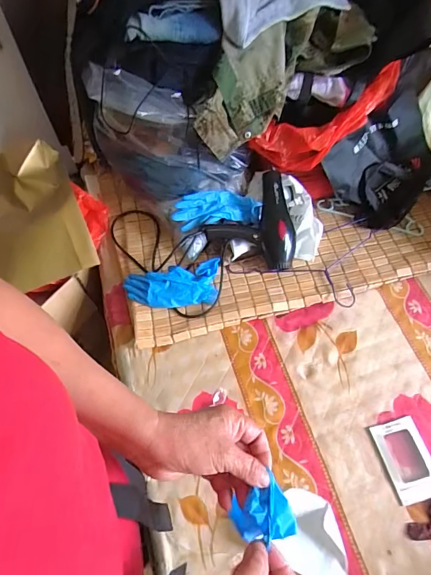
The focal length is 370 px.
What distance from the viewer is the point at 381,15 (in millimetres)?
823

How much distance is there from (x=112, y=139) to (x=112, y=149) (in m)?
0.028

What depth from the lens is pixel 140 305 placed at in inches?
33.61

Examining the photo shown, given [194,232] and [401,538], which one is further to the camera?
[194,232]

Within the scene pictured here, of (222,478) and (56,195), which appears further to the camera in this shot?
(56,195)

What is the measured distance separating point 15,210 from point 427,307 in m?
0.998

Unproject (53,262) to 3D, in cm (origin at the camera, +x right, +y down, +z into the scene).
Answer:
(-37.5, -5.7, 85.5)

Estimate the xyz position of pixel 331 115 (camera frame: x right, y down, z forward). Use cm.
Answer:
(26.2, -38.8, 83.7)

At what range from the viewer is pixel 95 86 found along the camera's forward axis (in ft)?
2.634

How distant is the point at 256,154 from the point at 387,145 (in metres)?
0.331

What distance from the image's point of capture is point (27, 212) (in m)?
0.879

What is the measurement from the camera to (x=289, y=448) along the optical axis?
2.359 ft

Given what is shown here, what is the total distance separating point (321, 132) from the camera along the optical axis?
812mm

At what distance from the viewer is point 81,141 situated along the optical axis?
41.18 inches

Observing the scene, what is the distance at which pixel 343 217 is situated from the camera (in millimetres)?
968

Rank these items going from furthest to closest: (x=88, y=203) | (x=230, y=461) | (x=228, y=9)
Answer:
(x=88, y=203) > (x=228, y=9) > (x=230, y=461)

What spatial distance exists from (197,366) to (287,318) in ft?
0.764

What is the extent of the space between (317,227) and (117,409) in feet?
2.365

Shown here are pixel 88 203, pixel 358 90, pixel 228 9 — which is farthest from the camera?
pixel 88 203

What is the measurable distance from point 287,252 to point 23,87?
2.829ft

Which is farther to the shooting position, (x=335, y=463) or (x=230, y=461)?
(x=335, y=463)

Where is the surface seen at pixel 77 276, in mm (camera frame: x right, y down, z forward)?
(-340, -28, 916)

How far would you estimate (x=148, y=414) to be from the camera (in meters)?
0.314
